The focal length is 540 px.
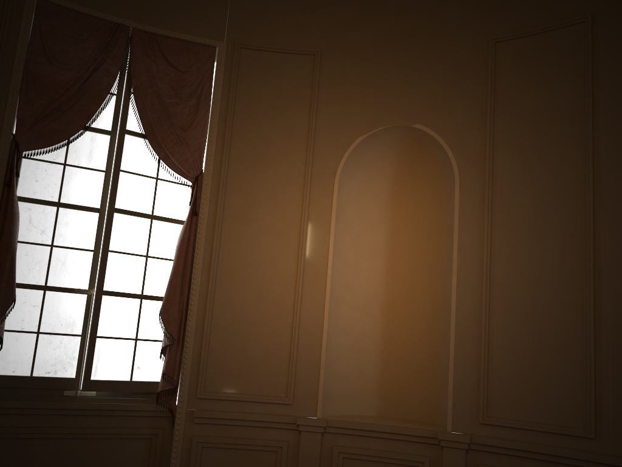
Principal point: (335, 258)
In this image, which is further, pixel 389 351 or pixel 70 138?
pixel 389 351

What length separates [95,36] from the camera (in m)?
4.05

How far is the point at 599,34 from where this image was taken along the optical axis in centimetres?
366

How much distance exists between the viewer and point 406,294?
4.41 metres

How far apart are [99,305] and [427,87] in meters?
2.96

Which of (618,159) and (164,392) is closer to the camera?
(618,159)

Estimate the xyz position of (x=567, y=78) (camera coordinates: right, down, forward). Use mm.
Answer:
(1604, -1245, 3738)

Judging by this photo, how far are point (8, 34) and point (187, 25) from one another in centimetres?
127

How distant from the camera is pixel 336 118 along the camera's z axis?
4.30 metres

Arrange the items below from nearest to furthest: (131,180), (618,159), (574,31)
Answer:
(618,159) < (574,31) < (131,180)

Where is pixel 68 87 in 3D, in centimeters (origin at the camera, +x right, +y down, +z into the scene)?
(-191, -122, 385)

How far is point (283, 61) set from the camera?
4.40 meters

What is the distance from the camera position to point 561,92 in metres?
3.74

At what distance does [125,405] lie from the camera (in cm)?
396

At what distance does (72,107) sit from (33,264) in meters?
1.16

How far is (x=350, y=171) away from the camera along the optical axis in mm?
4383

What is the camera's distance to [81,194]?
13.3ft

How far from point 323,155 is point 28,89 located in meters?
2.14

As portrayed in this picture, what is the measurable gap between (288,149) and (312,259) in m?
0.90

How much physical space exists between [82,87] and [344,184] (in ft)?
6.74

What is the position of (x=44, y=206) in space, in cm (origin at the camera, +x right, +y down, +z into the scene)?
(-214, -38, 395)

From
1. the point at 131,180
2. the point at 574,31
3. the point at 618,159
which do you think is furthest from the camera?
the point at 131,180
